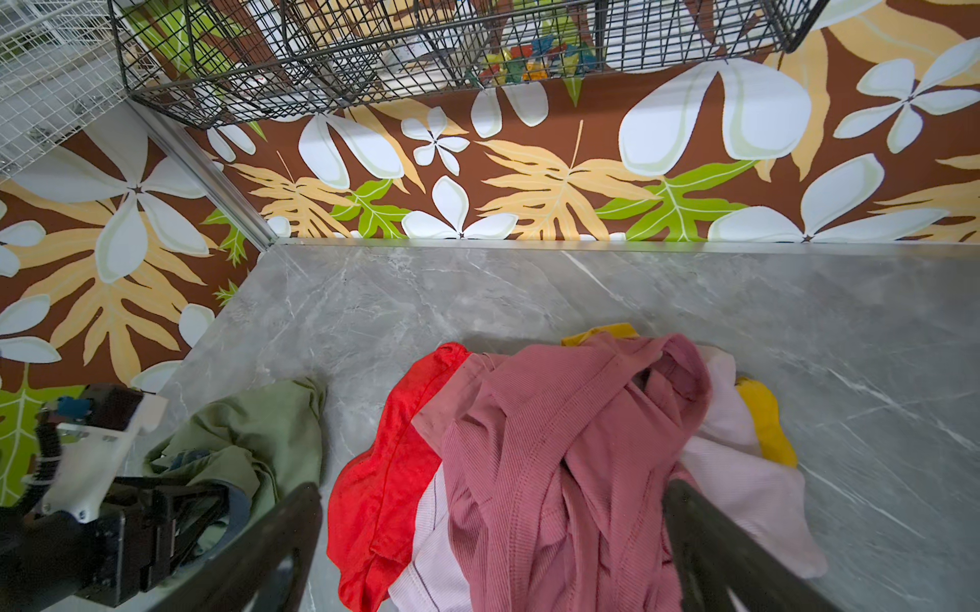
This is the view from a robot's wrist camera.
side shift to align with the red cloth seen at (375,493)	4.1 inches to the left
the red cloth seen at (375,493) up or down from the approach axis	down
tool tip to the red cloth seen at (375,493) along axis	6.0 inches
